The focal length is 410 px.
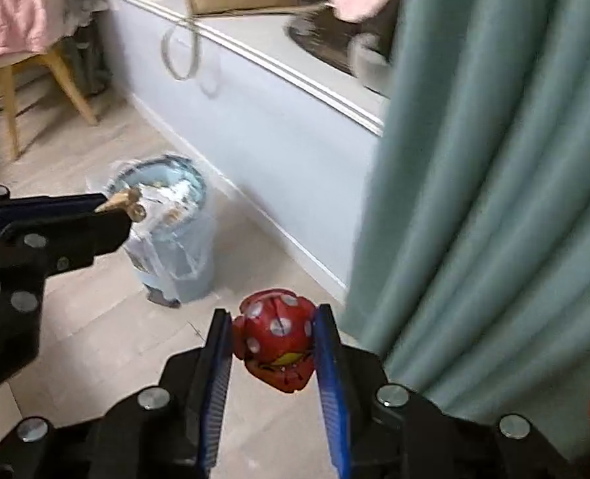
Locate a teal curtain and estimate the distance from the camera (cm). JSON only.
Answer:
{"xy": [571, 85], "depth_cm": 23.4}

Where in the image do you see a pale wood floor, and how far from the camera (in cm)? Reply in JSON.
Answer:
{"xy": [117, 316], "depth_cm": 100.3}

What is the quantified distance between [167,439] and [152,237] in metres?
0.75

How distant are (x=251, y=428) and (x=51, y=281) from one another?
2.384ft

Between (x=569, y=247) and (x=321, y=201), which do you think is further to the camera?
(x=321, y=201)

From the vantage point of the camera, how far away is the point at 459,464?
65 millimetres

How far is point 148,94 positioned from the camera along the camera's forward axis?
1.41 metres

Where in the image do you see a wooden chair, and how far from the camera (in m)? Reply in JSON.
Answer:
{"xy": [9, 106], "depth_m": 1.262}

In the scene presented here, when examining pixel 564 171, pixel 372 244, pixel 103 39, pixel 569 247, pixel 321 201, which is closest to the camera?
pixel 564 171

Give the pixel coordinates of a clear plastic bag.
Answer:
(173, 229)

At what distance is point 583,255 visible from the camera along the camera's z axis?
0.30m

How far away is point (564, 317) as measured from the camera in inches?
13.73

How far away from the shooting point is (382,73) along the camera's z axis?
0.57m

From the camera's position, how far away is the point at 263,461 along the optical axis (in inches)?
31.90

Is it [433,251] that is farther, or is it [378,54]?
[378,54]

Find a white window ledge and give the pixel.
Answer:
(275, 52)

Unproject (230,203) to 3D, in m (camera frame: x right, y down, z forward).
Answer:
(-0.202, -0.113, 1.258)

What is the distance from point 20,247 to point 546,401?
704 mm

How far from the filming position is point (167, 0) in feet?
2.99

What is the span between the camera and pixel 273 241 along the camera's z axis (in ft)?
3.86

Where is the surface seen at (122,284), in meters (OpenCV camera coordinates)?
(-0.488, 0.131, 1.065)

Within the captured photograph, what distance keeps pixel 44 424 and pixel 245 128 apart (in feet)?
3.16
